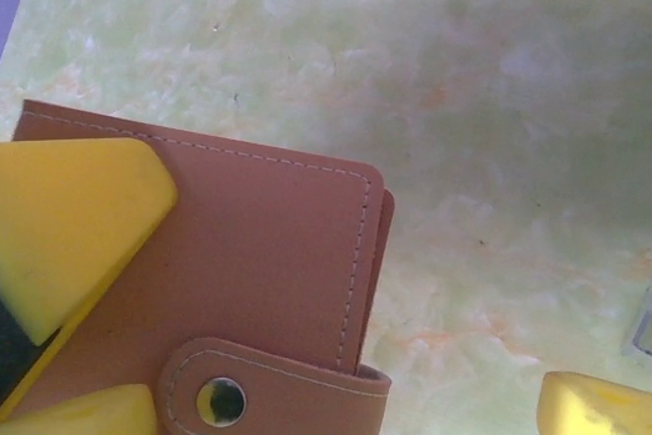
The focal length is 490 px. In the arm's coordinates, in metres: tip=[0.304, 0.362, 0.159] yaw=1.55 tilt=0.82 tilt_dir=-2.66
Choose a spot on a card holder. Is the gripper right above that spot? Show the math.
Card holder: at (257, 247)
Going straight down, the gripper lands at: (346, 401)
Gap right in the picture ≈ -0.015 m
Gap up in the picture ≈ 0.030 m
Picture right, in the arm's axes = (cos(yaw), sin(yaw)) = (cos(1.55), sin(1.55)) = (0.021, 1.000)
Picture up, in the arm's axes = (-sin(yaw), cos(yaw)) = (-1.000, 0.021)
Move = gap right × picture right + gap up × picture up = -0.015 × (0.021, 1.000) + 0.030 × (-1.000, 0.021) = (-0.030, -0.014) m
Goal = tip + move = (0.304, 0.362) + (-0.030, -0.014) = (0.274, 0.348) m
Length of the move = √((-0.030)² + (-0.014)²) = 0.033 m
Lined up (within 0.02 m)? 0.033 ≥ 0.02, so no
